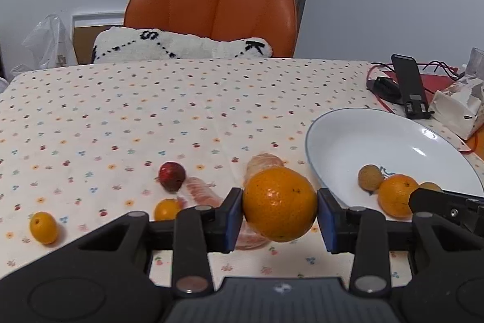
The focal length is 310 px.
[request] Tap the large orange @ (279, 197) on its side farthest from the smaller orange @ (167, 208). Does it scoot right or left as the camera sees it?
[reply] left
[request] If a vertical line swept across the image from right to left, which would it hit last: the smaller orange @ (167, 208) or the small orange fruit @ (44, 231)?
[reply] the small orange fruit
[request] In standard image pixel coordinates, would the check x(the small orange fruit @ (44, 231)) > x(the large orange @ (279, 197)) pass?
[reply] no
[request] If both were identical tools, which would look smaller to this wrist camera, the smaller orange @ (167, 208) or the large orange @ (279, 197)?
[reply] the smaller orange
[request] Under the convention that brightness falls off with distance from the lens in a depth image, which object shows up more dimly, the large orange @ (279, 197) or the smaller orange @ (167, 208)?
[reply] the smaller orange
